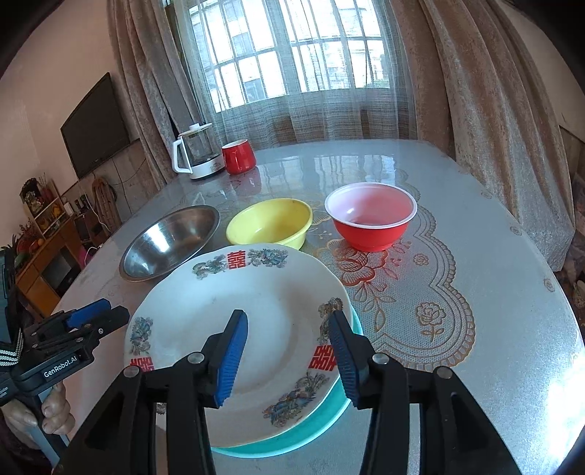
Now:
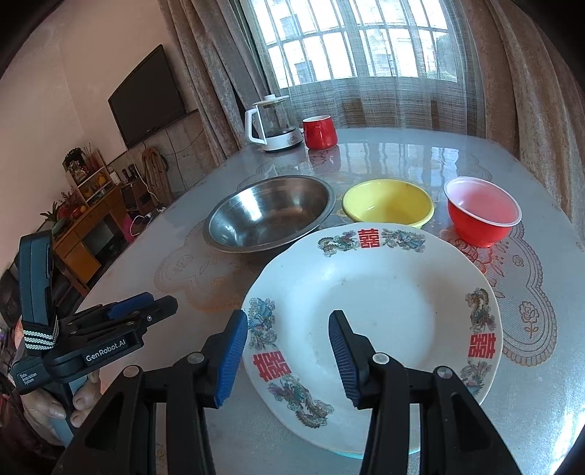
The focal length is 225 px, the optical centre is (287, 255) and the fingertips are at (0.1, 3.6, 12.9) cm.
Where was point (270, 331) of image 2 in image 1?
[146, 342]
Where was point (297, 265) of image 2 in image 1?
[175, 289]
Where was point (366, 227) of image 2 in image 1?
[235, 250]
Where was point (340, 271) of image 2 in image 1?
[211, 291]
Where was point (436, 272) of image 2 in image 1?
[295, 285]
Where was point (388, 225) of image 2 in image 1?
[255, 246]
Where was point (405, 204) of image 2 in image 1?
[293, 220]
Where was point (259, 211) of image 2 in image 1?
[166, 243]
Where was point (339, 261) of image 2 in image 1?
[210, 283]
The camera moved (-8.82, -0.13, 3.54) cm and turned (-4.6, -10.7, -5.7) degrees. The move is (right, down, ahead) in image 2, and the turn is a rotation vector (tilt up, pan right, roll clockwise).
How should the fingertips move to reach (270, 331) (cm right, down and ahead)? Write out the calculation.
Same point in image 1: (146, 342)
Lens distortion: too large to triangulate
Estimated depth ~ 15.3 cm
Right of the camera ~ -1.2 cm
Down from the camera ~ 5.4 cm
From the fingertips = (right, down, depth) - fingertips = (-1.2, 5.4, 15.3) - (0.1, 3.6, 12.9) = (-1.3, 1.8, 2.4) cm
If I closed now, would that point be between the fingertips? no
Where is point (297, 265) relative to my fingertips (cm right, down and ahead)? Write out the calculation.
Same point in image 1: (175, 289)
Lens distortion: too large to triangulate
Estimated depth ~ 19.9 cm
Right of the camera = (x - centre x) * depth / focal length = (297 - 287) * 19.9 / 225 = 0.9 cm
Down from the camera = (y - centre y) * depth / focal length = (265 - 255) * 19.9 / 225 = 0.9 cm
From the fingertips = (right, down, depth) - fingertips = (0.9, 0.9, 19.9) - (0.1, 3.6, 12.9) = (0.8, -2.7, 7.0) cm
If I closed now, would that point be between the fingertips? no
